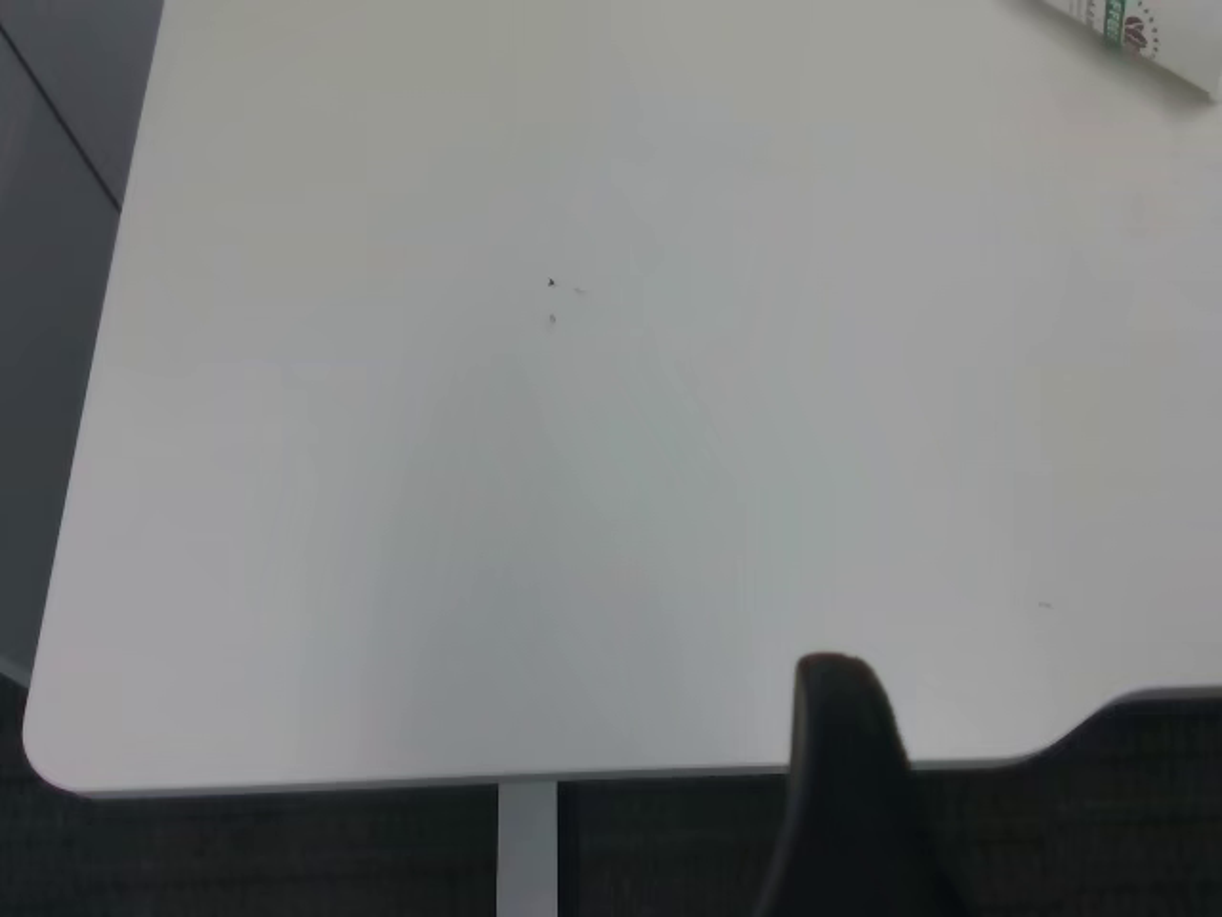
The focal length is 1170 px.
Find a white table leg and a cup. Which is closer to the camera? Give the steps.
White table leg: pixel (527, 853), depth ≈ 122.8 cm
Cup: pixel (1137, 35), depth ≈ 62.0 cm
Depths: 62.0 < 122.8
Closer to the camera: cup
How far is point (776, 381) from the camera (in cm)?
56.6
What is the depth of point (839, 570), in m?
0.52
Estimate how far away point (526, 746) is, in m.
0.50
